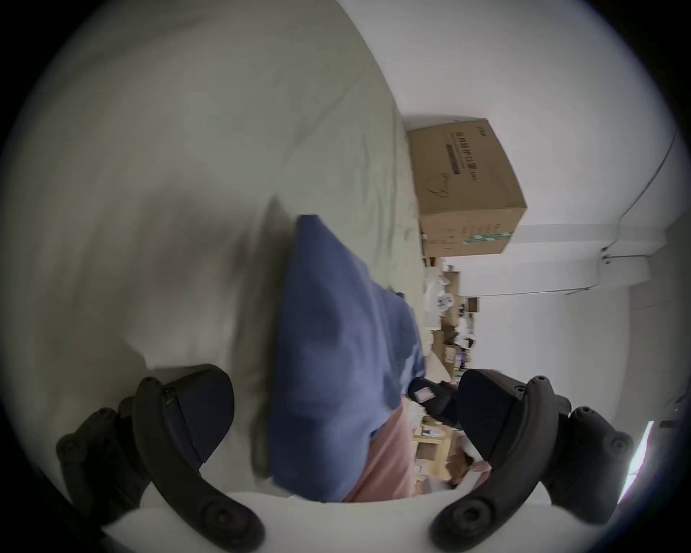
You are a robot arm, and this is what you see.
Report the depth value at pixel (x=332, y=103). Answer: approximately 18.0 cm
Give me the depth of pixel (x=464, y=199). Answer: approximately 72.5 cm
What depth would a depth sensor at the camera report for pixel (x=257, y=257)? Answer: approximately 10.3 cm
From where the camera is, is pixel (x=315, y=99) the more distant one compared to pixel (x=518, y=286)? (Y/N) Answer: N
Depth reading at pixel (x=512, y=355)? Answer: approximately 241.2 cm
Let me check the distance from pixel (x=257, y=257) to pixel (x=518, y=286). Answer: approximately 344.8 cm
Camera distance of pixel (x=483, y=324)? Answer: approximately 277.1 cm
